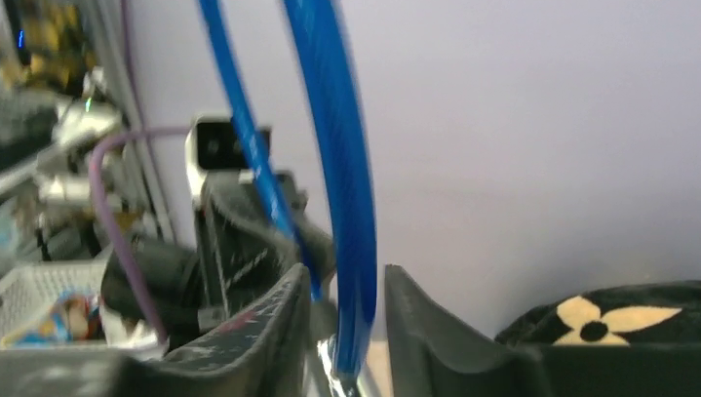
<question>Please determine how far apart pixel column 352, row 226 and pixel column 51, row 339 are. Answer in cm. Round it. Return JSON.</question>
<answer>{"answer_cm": 77}</answer>
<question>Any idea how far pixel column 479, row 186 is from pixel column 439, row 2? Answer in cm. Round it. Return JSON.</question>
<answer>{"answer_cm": 26}</answer>
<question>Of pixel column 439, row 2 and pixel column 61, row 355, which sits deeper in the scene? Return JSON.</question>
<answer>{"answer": "pixel column 439, row 2"}</answer>
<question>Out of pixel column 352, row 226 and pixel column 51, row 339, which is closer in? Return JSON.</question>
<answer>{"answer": "pixel column 352, row 226"}</answer>
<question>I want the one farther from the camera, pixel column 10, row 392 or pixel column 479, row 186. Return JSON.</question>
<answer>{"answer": "pixel column 479, row 186"}</answer>
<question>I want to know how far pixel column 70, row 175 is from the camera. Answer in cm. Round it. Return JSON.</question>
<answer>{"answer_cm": 67}</answer>
